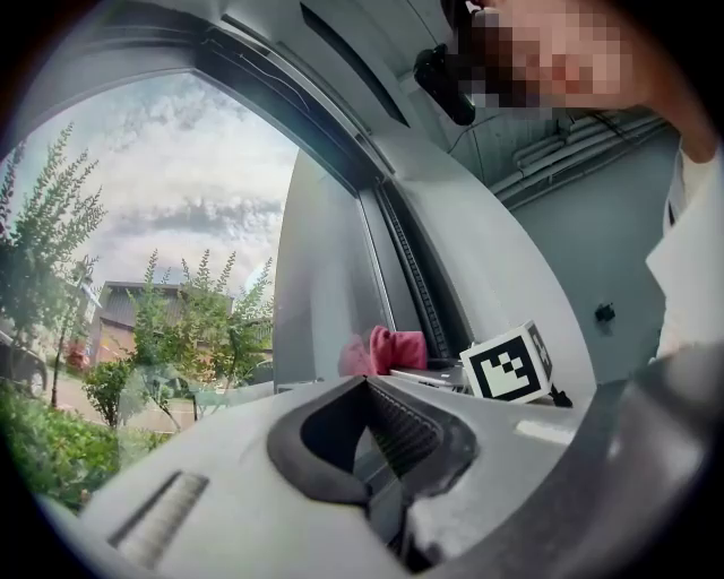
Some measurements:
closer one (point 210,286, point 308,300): Point 308,300
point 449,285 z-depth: 0.4 m
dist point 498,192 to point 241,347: 3.1 m
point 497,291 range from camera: 0.3 m
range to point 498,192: 1.2 m
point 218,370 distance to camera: 1.5 m
